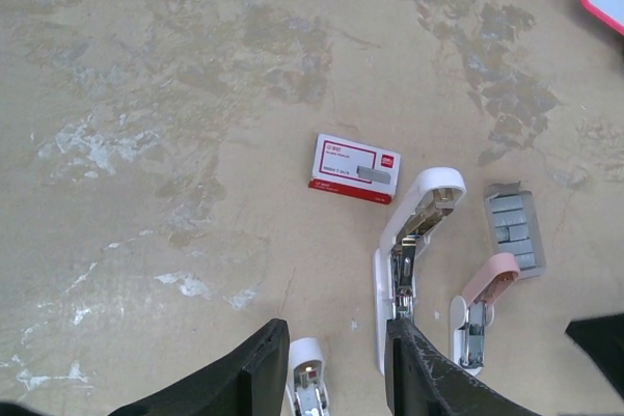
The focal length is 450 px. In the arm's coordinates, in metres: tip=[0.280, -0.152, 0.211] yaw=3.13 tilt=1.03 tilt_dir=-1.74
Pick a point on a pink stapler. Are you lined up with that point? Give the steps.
Pink stapler: at (495, 277)
Spot straight below the gripper: (284, 331)
Gap right in the image ≈ 0.147 m
Gap up in the image ≈ 0.040 m
Image right, in the arm's axes = (cos(yaw), sin(yaw)) = (cos(3.13), sin(3.13)) = (-1.000, 0.012)
Image up, in the arm's axes = (-sin(yaw), cos(yaw)) = (-0.012, -1.000)
Move = gap right × image right + gap up × image up = 0.147 × (-1.000, 0.012) + 0.040 × (-0.012, -1.000) = (-0.147, -0.038) m
Target = tip + move = (0.280, -0.152) + (-0.147, -0.038) = (0.133, -0.190) m
Length of the move = √((-0.147)² + (-0.038)²) = 0.152 m
Lined up (within 0.02 m)? 0.152 ≥ 0.02, so no
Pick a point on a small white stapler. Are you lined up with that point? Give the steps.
Small white stapler: at (437, 191)
Spot straight below the gripper: (284, 331)
Gap right in the image ≈ 0.075 m
Gap up in the image ≈ 0.082 m
Image right, in the arm's axes = (cos(yaw), sin(yaw)) = (cos(3.13), sin(3.13)) = (-1.000, 0.012)
Image up, in the arm's axes = (-sin(yaw), cos(yaw)) = (-0.012, -1.000)
Move = gap right × image right + gap up × image up = 0.075 × (-1.000, 0.012) + 0.082 × (-0.012, -1.000) = (-0.076, -0.081) m
Target = tip + move = (0.280, -0.152) + (-0.076, -0.081) = (0.204, -0.233) m
Length of the move = √((-0.076)² + (-0.081)²) = 0.111 m
Lined up (within 0.02 m)? 0.111 ≥ 0.02, so no
